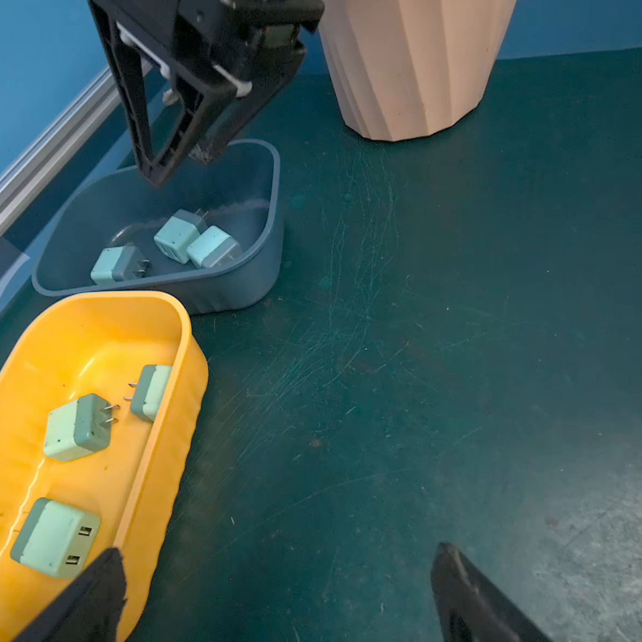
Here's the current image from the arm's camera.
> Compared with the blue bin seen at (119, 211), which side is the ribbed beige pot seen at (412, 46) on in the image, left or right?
right
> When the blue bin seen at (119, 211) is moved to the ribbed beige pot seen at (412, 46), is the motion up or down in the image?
up
